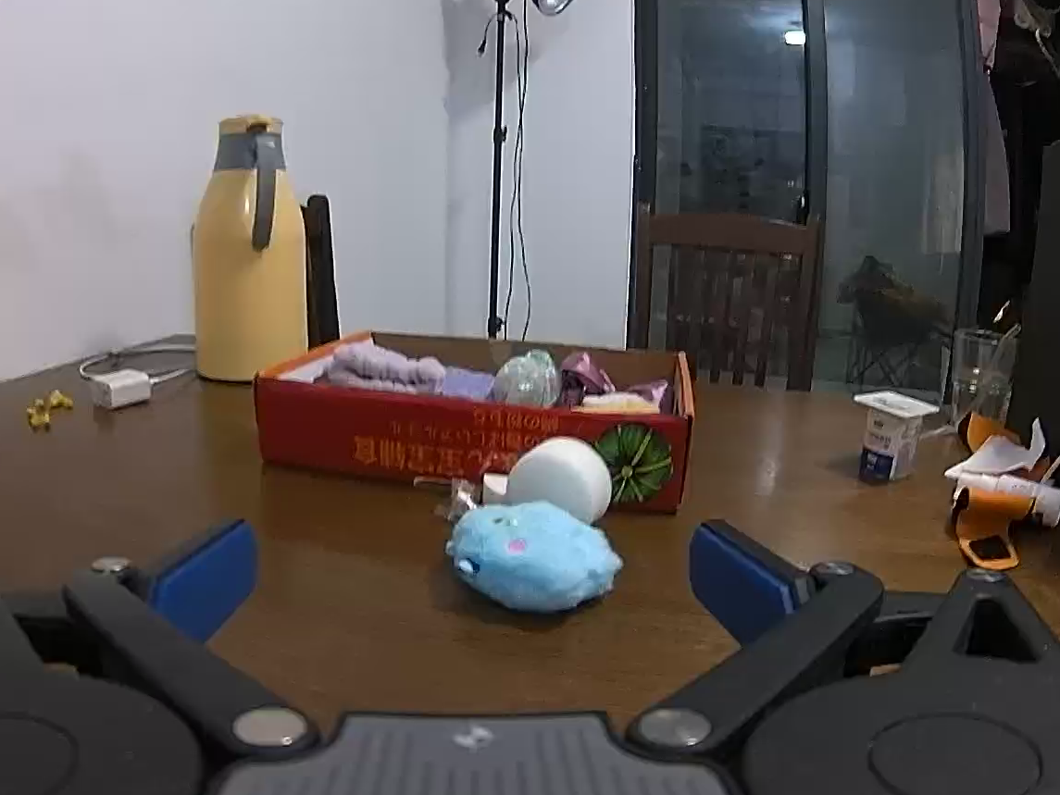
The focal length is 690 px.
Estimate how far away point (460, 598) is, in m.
0.350
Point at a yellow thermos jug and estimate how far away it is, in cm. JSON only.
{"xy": [249, 261], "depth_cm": 74.3}
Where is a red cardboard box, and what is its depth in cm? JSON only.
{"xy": [381, 428], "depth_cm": 49.2}
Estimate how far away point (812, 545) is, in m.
0.400
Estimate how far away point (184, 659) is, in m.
0.067
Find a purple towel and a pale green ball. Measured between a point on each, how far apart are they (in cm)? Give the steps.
Purple towel: at (381, 365), depth ≈ 60.4 cm
Pale green ball: at (527, 378), depth ≈ 62.2 cm
Gap across the image ≈ 13.0 cm
Depth gap = 62.2 − 60.4 = 1.8 cm
Straight-line distance = √(gap across the image² + depth gap²) = √(13.0² + 1.8²) = 13.1 cm
